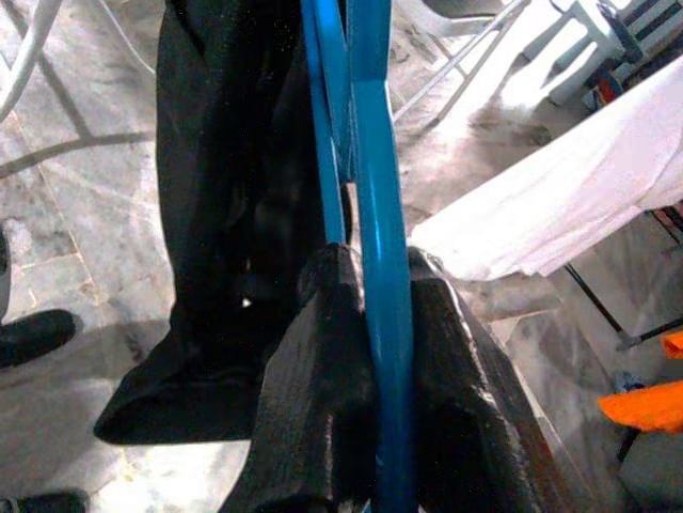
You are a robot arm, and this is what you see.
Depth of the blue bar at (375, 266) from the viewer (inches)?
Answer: 2.5
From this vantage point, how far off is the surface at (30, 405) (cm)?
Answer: 62.0
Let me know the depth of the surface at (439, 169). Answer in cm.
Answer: 115.9
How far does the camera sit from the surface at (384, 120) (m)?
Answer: 0.069
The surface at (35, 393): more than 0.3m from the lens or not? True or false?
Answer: True
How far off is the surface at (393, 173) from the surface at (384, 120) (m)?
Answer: 0.010
